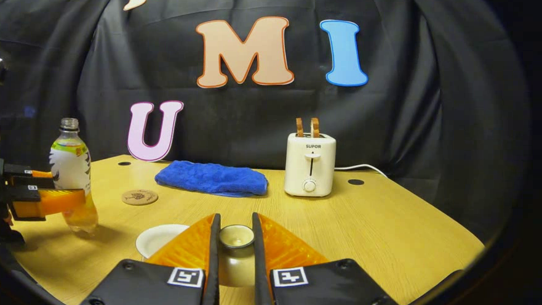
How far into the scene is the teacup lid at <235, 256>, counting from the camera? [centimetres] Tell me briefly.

10.1 centimeters, roughly.

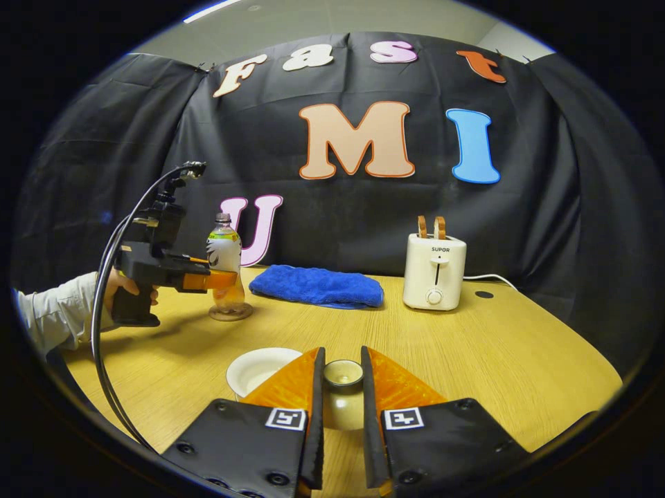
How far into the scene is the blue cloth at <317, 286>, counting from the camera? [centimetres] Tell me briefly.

54.7 centimeters, roughly.

